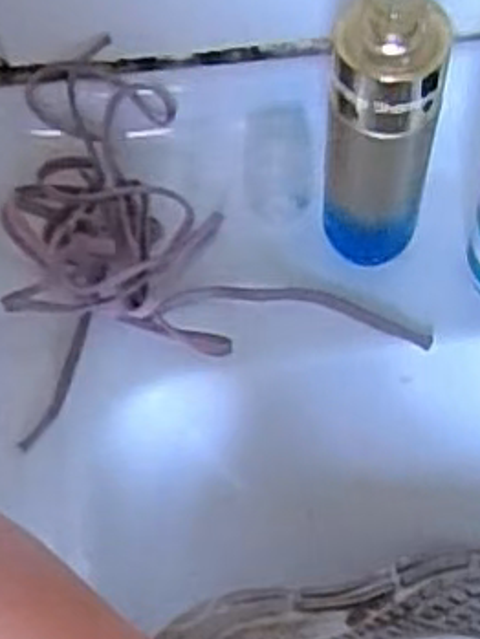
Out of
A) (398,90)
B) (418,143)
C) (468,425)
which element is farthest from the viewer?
(468,425)

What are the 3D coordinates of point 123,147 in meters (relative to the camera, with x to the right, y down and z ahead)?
(-0.058, -0.087, 0.564)

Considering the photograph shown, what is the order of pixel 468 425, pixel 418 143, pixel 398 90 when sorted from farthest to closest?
pixel 468 425 > pixel 418 143 > pixel 398 90

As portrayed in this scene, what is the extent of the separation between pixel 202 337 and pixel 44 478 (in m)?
0.10

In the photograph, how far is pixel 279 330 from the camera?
0.53 metres

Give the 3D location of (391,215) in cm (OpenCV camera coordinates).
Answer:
(7.3, -5.0, 51.6)

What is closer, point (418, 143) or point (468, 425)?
point (418, 143)

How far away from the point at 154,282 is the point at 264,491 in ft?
0.40

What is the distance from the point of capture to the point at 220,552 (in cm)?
54.8

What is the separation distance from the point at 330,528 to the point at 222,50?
0.25 meters

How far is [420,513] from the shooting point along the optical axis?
1.824ft

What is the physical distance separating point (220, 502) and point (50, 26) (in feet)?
0.81

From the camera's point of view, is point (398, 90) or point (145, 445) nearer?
point (398, 90)

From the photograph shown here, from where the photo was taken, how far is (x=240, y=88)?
1.846 ft

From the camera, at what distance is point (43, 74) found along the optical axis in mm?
562

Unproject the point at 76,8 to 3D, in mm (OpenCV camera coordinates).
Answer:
(-76, -146, 533)

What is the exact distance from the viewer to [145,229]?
0.55 meters

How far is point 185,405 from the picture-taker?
52.4 cm

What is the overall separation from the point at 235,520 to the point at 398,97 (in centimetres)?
23.7

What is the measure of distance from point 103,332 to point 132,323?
0.01 metres

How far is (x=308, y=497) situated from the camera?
551 mm

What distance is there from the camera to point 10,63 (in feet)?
1.83
